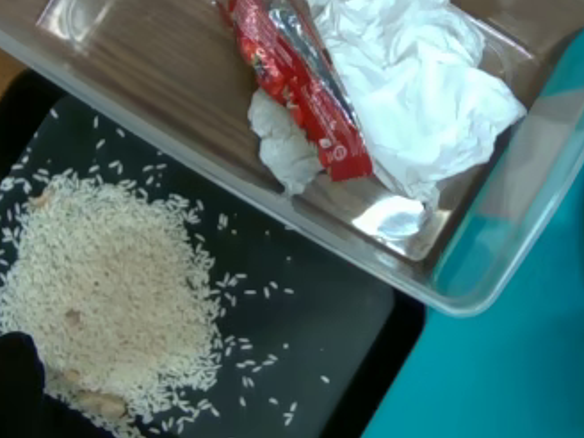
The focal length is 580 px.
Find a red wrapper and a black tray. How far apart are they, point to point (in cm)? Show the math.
Red wrapper: pixel (285, 54), depth ~ 32.4 cm
Black tray: pixel (348, 323), depth ~ 36.2 cm
Offset in the image plane ~ 16.5 cm
Depth offset = 36.2 - 32.4 = 3.8 cm
Straight-line distance = sqrt(offset in the image plane**2 + depth offset**2) = sqrt(16.5**2 + 3.8**2) = 16.9 cm
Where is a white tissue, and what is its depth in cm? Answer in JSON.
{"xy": [435, 107], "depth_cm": 34.8}
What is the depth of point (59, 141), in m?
0.357
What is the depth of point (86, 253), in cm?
35.4
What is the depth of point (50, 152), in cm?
35.7
